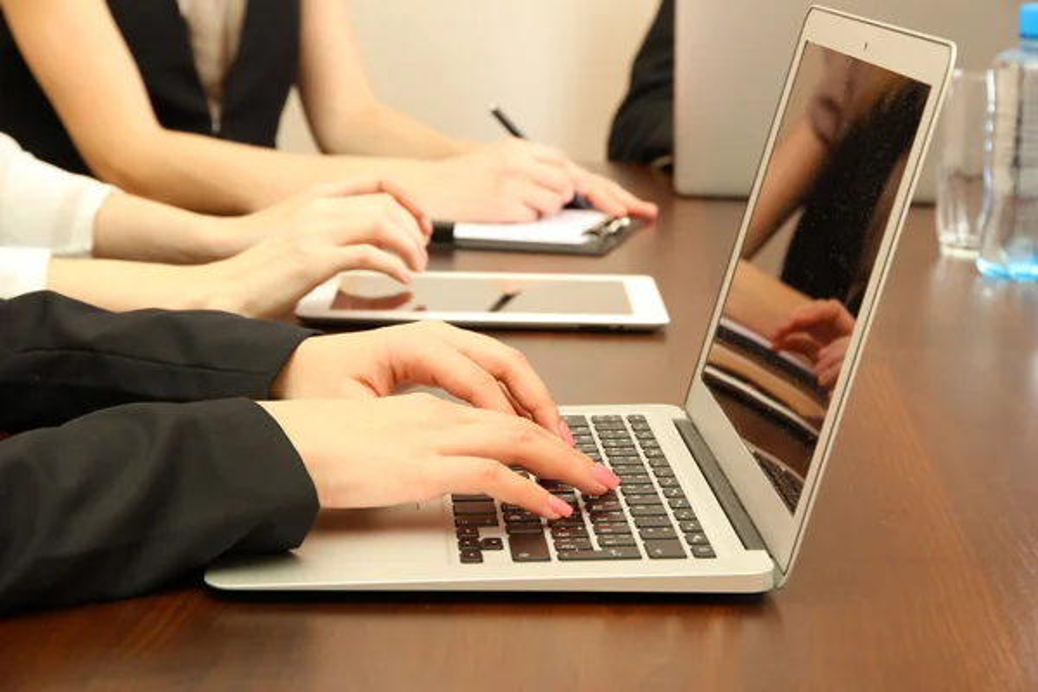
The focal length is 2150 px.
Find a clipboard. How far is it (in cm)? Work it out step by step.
Location: (540, 234)
Edge pixels: (433, 237), (640, 225)
Span in pixels = √((640 − 433)² + (237 − 225)²) = 207 px
Physical span ≈ 15.3 cm
Depth = focal length × physical span / span in pixels = 2150 × 15.3 / 207 = 158.9 cm
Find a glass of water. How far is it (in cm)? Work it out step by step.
Location: (962, 165)
Edge pixels: (957, 256), (967, 73)
Span in pixels = √((967 − 957)² + (256 − 73)²) = 183 px
Physical span ≈ 13.5 cm
Depth = focal length × physical span / span in pixels = 2150 × 13.5 / 183 = 158.6 cm
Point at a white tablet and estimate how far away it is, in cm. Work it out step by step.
Location: (490, 300)
Edge pixels: (303, 300), (663, 307)
Span in pixels = √((663 − 303)² + (307 − 300)²) = 360 px
Physical span ≈ 23.1 cm
Depth = focal length × physical span / span in pixels = 2150 × 23.1 / 360 = 138.0 cm
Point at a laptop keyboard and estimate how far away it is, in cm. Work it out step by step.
Location: (594, 519)
Edge pixels: (459, 533), (684, 492)
Span in pixels = √((684 − 459)² + (533 − 492)²) = 229 px
Physical span ≈ 10.9 cm
Depth = focal length × physical span / span in pixels = 2150 × 10.9 / 229 = 102.3 cm
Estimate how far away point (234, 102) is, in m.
1.881
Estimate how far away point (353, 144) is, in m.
1.981
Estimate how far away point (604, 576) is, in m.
0.974
